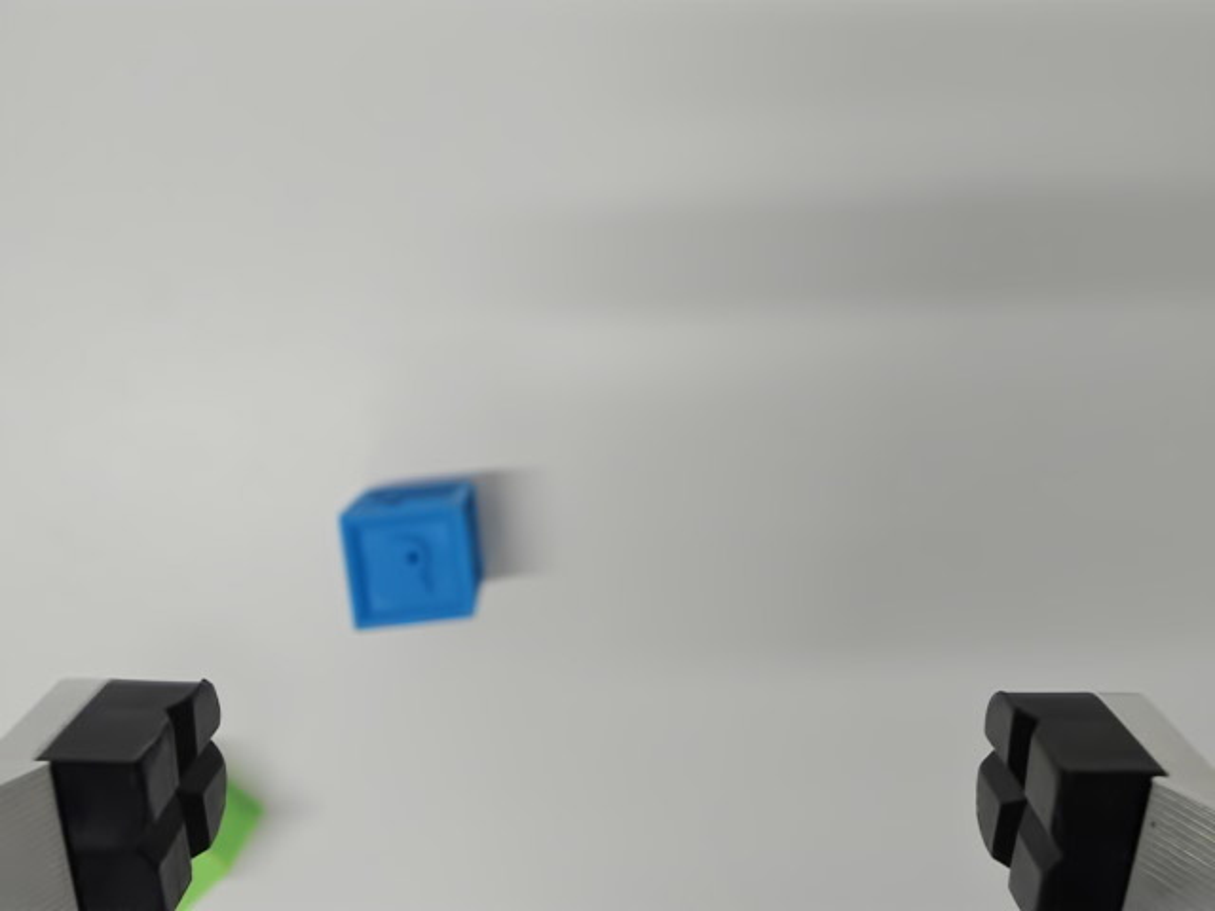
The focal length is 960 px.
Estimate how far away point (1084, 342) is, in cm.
47.1
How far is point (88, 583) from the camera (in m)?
0.46
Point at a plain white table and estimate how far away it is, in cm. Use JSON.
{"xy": [796, 378], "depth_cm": 46.6}
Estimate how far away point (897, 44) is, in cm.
44.3
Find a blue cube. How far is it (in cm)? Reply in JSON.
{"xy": [411, 555], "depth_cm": 42.3}
